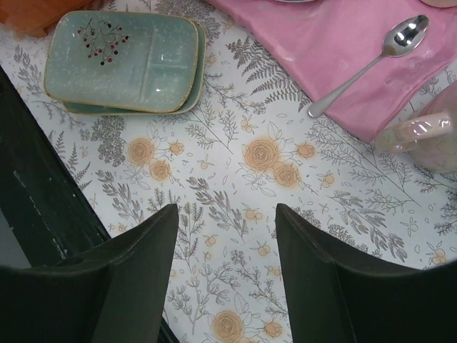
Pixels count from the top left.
If this photo were mirrored side-to-side, on which side of centre would the pink mug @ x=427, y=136 be: right or left? left
Within the frame, could more equal-width items be lined up side by side to the right of the pink mug than to its left? no
